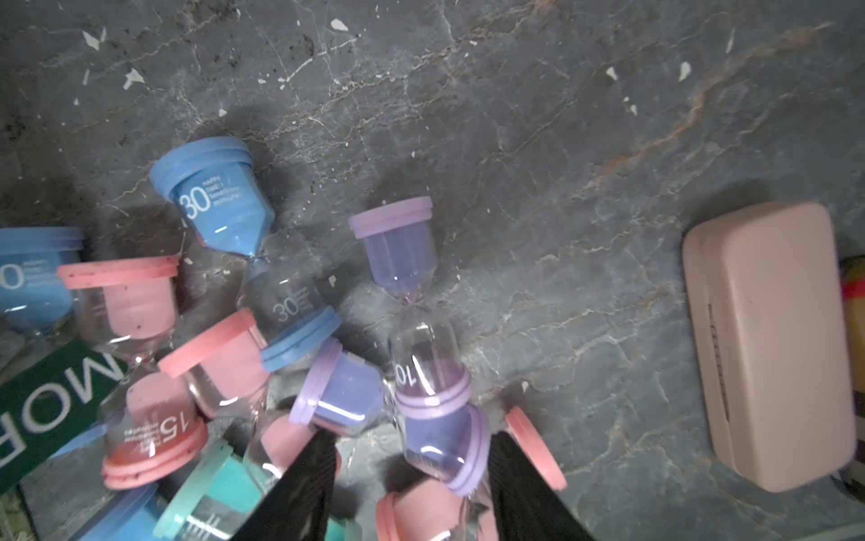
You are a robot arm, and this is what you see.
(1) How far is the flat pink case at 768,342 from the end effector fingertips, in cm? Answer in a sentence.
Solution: From the end effector fingertips to the flat pink case at 768,342 it is 22 centimeters.
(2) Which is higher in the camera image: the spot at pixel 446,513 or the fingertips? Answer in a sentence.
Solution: The fingertips are higher in the camera image.
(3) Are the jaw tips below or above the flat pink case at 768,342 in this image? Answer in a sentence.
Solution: In the image, the jaw tips are below the flat pink case at 768,342.
